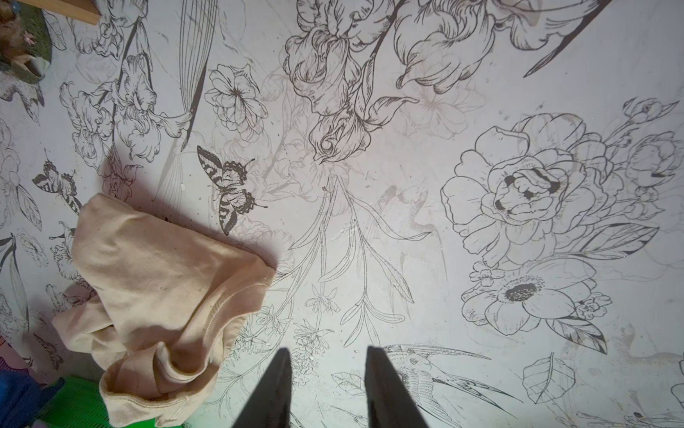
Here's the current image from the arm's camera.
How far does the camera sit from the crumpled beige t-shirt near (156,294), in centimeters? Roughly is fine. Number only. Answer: 26
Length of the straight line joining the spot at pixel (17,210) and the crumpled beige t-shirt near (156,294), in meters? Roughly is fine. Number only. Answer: 0.33
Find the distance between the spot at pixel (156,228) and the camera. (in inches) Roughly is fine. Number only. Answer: 11
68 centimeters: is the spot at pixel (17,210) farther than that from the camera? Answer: No.
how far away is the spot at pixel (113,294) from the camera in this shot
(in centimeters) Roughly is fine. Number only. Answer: 26
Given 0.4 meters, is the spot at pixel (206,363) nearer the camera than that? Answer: Yes.
